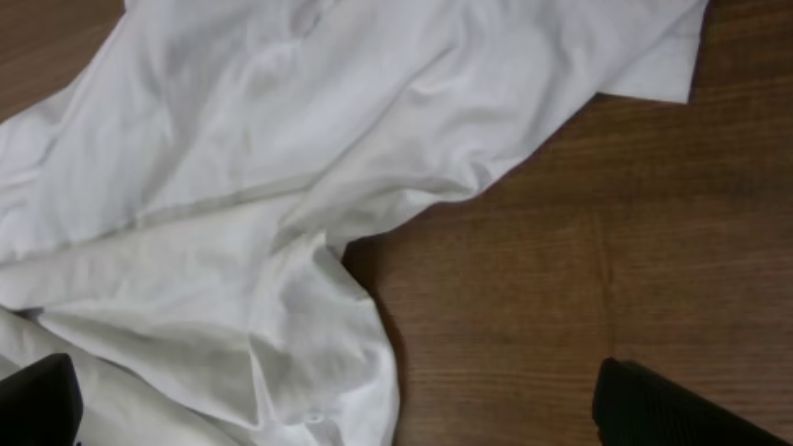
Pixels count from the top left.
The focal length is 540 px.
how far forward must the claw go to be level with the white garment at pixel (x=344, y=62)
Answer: ~7.0 inches.
